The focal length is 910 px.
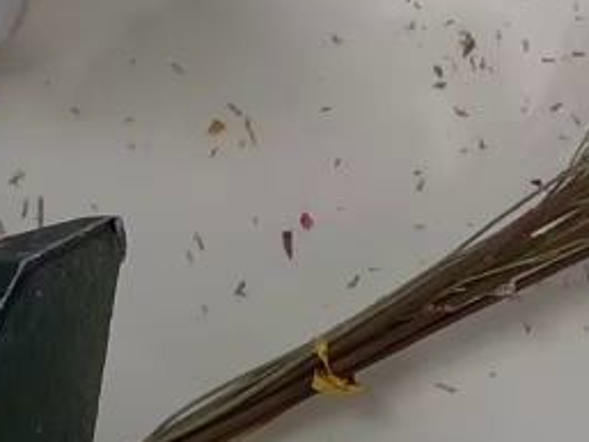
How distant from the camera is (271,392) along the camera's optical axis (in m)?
0.185

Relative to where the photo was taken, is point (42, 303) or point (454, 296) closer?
point (42, 303)

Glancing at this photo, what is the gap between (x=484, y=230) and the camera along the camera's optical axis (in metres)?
0.213

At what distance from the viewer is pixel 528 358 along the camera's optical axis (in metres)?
0.203

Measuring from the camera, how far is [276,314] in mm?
200

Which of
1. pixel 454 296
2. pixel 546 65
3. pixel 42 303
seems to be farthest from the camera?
pixel 546 65

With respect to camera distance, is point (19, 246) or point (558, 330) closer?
point (19, 246)

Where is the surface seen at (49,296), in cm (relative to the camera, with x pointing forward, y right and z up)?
(8.1, -2.1, -0.7)

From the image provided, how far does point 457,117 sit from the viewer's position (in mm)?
227

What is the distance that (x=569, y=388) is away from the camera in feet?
0.660

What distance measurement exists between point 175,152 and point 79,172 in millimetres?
22

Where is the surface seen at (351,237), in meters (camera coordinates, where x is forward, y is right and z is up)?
(0.210, 0.013, -0.004)

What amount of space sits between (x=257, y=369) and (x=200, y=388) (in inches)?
0.50

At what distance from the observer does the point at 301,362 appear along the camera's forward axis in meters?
0.186

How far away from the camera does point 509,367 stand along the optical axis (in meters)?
0.202

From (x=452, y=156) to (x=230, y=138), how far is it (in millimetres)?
55

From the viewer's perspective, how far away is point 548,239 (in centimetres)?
19.6

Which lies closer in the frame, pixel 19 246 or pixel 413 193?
pixel 19 246

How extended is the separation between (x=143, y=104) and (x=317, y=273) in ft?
0.193

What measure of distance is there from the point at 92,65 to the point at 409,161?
8.0cm

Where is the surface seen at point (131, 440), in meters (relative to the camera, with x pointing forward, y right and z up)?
(0.186, -0.032, -0.044)

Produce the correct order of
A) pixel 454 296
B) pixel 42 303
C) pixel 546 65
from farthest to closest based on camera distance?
pixel 546 65 > pixel 454 296 > pixel 42 303

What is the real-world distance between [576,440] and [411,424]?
0.119ft
